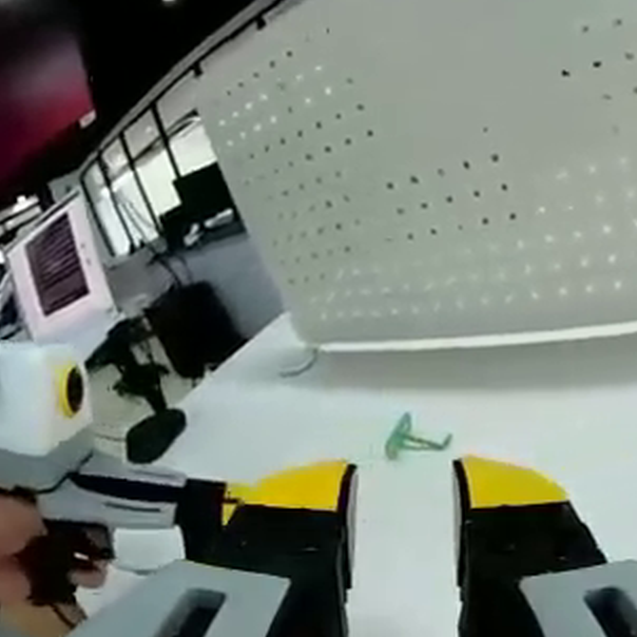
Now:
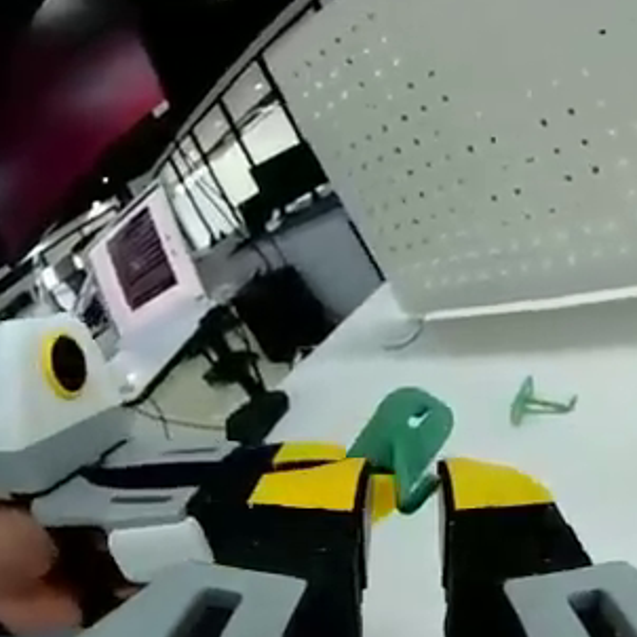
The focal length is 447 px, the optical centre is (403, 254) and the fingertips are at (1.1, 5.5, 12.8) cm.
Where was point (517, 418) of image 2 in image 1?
[393, 453]
